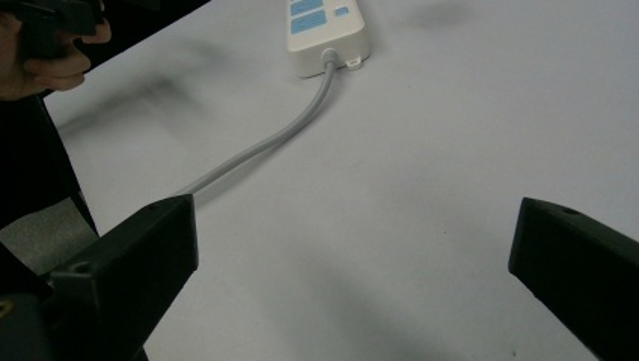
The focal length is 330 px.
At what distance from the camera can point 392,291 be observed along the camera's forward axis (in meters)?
0.153

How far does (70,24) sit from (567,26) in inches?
15.60

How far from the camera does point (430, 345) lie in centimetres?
13.4

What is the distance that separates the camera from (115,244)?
0.068 metres

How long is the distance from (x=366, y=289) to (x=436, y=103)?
0.135m

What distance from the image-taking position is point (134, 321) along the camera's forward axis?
0.224 feet

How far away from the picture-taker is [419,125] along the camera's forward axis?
0.212 metres

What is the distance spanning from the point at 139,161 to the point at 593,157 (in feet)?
1.064

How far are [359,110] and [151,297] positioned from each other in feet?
0.645

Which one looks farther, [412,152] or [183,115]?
[183,115]

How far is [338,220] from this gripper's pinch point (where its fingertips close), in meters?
0.076

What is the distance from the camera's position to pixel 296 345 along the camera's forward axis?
0.495 feet

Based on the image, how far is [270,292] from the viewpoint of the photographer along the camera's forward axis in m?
0.172

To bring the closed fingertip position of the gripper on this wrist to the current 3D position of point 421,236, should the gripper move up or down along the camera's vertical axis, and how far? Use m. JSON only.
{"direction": "down", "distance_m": 0.020}

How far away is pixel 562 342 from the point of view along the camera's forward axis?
12.1 cm

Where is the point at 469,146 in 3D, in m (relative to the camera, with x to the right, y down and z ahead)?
(0.088, -0.020, 0.190)

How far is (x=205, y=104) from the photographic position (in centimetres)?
31.7

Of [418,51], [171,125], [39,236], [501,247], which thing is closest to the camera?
[501,247]

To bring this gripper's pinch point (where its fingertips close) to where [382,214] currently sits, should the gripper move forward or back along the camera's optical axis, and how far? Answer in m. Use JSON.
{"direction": "forward", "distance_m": 0.068}

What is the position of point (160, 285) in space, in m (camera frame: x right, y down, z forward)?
(-0.037, 0.025, 0.077)

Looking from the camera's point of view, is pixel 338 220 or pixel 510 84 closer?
pixel 338 220

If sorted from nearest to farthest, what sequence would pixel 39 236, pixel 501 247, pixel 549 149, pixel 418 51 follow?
pixel 501 247 → pixel 549 149 → pixel 418 51 → pixel 39 236

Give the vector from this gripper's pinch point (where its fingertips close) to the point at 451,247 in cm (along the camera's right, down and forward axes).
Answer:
(5.5, 2.4, 4.4)

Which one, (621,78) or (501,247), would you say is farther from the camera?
(621,78)

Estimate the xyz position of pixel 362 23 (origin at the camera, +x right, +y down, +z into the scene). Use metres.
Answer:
(0.036, -0.128, 0.264)

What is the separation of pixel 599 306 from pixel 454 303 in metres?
0.085

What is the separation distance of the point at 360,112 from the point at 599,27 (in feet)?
0.544
